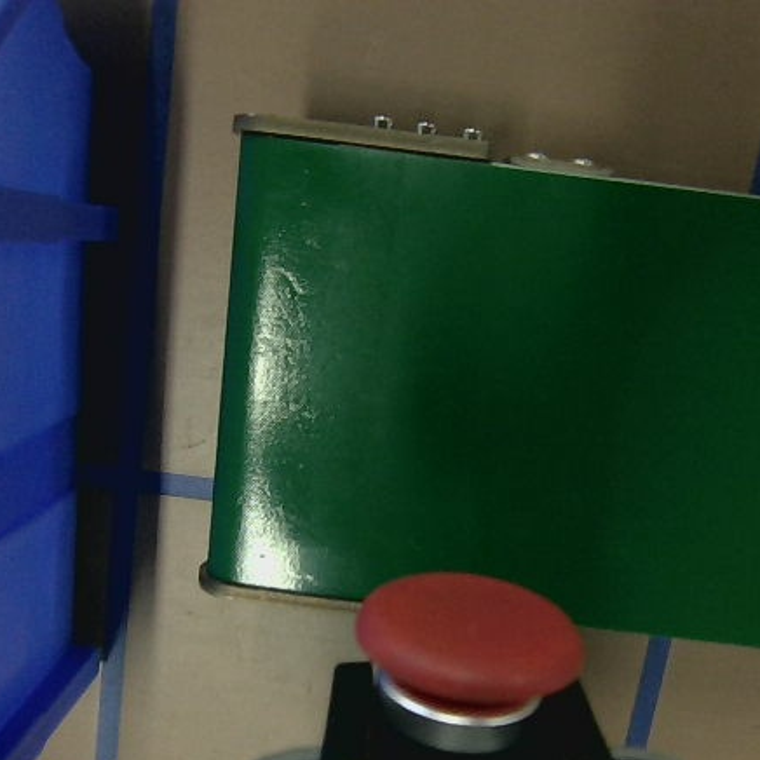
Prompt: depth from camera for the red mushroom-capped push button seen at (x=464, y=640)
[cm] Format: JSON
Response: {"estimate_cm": 12.5}

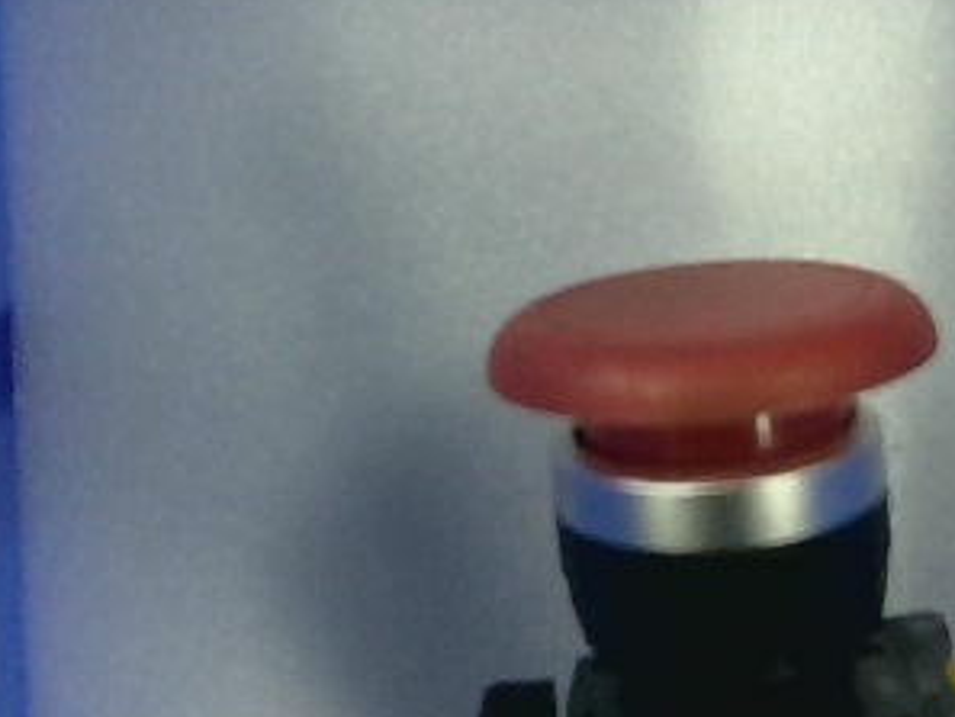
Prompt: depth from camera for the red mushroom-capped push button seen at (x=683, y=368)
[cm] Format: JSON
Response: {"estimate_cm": 13.2}

